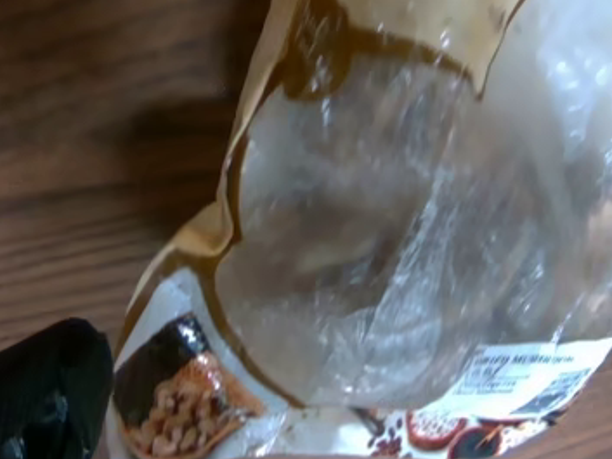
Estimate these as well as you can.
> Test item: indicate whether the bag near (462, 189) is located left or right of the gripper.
right
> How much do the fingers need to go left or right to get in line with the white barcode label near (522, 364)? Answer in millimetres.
right: 36 mm
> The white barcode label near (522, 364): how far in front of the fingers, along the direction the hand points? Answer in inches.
1 in
